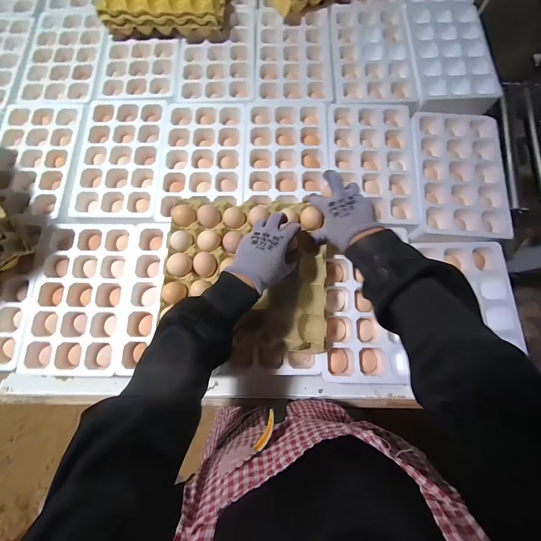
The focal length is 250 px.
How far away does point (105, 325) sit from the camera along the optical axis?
1.689 ft

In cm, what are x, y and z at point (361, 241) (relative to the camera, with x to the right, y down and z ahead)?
(12.3, -3.9, 34.1)

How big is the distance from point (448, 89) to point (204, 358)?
2.681 ft

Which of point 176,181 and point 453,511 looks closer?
point 453,511

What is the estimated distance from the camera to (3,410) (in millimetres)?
1327

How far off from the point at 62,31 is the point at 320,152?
0.78m

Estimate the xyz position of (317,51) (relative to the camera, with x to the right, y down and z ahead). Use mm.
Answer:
(125, -589, 682)

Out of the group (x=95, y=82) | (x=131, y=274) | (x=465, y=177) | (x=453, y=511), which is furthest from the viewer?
(x=95, y=82)

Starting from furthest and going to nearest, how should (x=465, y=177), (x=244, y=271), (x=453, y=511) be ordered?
1. (x=465, y=177)
2. (x=244, y=271)
3. (x=453, y=511)

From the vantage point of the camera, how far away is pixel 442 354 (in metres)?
0.27

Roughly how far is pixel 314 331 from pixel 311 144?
1.391ft

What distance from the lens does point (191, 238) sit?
48.2 centimetres

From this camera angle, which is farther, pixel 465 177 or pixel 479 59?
pixel 479 59

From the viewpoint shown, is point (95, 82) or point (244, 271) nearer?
point (244, 271)

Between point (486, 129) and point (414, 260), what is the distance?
549mm

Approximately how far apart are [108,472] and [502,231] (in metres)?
0.76

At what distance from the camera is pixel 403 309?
306mm

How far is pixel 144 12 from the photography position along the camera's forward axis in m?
0.60

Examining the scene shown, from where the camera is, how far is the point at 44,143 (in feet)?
1.95

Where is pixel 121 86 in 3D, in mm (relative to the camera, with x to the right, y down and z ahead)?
(-369, -457, 630)

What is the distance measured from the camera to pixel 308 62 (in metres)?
0.64

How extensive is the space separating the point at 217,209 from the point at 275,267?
206mm

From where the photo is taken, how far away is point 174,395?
26.6 cm
